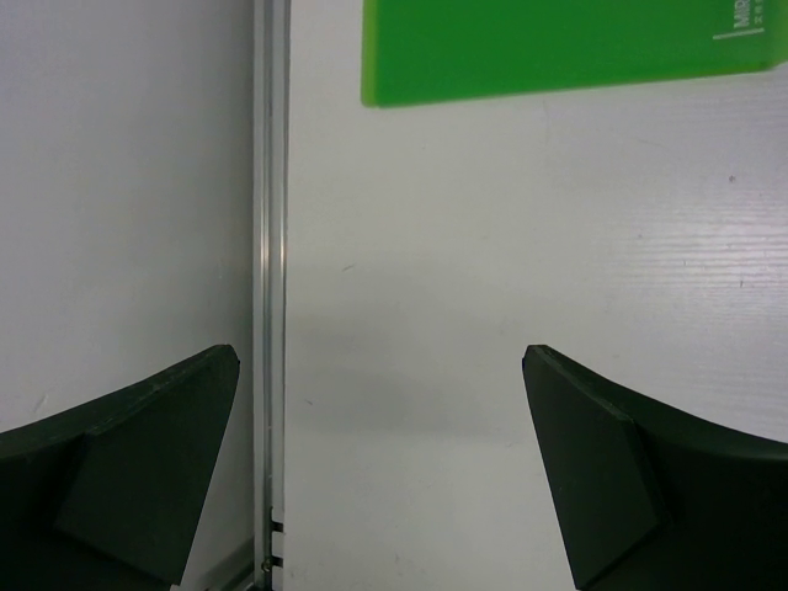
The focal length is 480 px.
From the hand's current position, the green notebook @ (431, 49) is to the right.
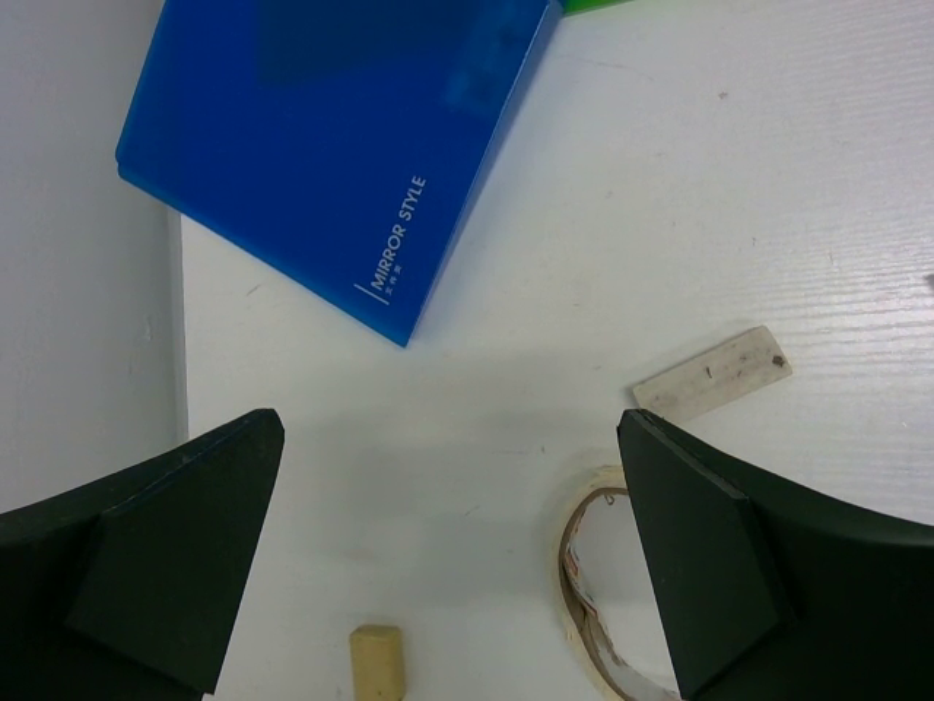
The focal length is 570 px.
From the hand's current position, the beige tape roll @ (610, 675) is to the right.
